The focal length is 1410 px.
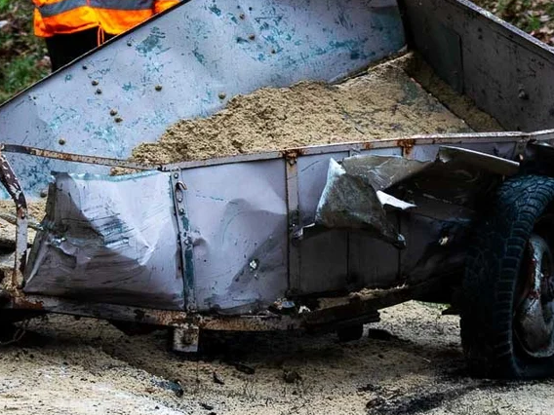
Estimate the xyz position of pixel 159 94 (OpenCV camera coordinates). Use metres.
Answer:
(-0.55, -0.53, 6.60)

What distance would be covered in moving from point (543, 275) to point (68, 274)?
1.91m

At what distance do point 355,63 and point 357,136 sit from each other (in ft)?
2.70

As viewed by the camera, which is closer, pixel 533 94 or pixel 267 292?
pixel 267 292

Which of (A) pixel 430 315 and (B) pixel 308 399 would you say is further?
(A) pixel 430 315

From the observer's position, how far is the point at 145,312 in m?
4.75

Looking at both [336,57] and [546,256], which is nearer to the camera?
[546,256]

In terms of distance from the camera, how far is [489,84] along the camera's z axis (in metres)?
6.68

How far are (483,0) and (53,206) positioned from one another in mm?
8192

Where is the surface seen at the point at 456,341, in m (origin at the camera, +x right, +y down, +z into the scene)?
(0.78, 0.58, 6.17)

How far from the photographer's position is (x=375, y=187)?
186 inches

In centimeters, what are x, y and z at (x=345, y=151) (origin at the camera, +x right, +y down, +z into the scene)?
(23, -19, 478)

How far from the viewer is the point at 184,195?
4.66m

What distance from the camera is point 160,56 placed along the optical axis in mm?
6595

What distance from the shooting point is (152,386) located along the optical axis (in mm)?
4764

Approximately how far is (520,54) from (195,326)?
94.7 inches

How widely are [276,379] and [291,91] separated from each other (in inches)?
80.4

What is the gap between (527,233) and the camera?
508 cm

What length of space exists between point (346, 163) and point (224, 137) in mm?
1716

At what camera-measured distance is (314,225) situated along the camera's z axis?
4782mm

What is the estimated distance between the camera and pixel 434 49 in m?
7.02
